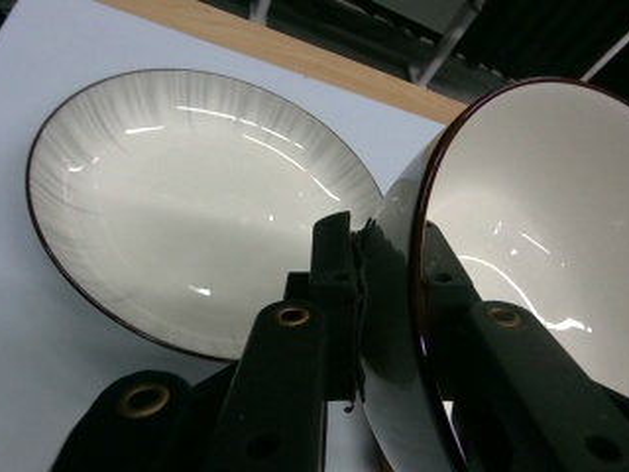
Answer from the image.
Prompt: Which one's further back, the point at (274, 158) or the bowl near (592, 207)?
Response: The point at (274, 158)

Prompt: For the log: distance between the plate near (171, 197) and the bowl near (592, 207)?
Response: Roughly 19.9 centimetres

Prompt: Depth ordering question: the plate near (171, 197) in front of the point at (614, 295) relative to the camera? (Y/N)
Response: N

Prompt: please estimate depth for the point at (333, 268)
Response: Roughly 8.6 centimetres

